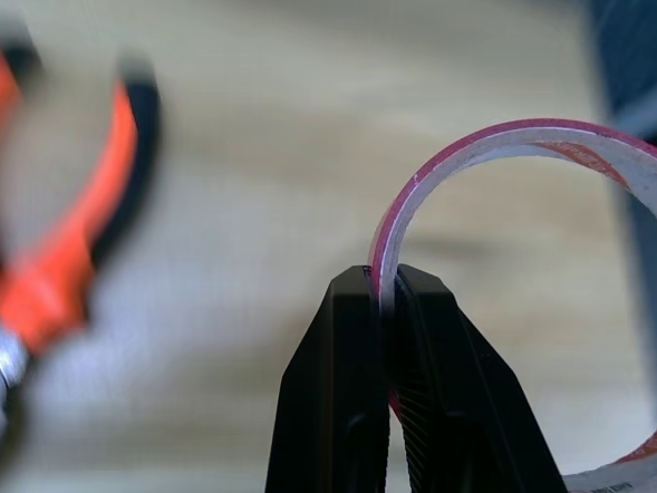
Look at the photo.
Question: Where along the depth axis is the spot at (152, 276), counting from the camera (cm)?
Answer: I'd say 14 cm.

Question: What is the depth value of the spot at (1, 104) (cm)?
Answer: The camera is 13 cm from the spot at (1, 104).

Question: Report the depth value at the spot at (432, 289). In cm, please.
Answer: Depth: 8 cm.

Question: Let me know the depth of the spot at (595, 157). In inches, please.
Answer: The depth is 4 in.

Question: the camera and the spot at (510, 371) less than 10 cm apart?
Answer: Yes

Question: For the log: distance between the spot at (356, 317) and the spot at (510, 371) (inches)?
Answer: It's about 1 in.

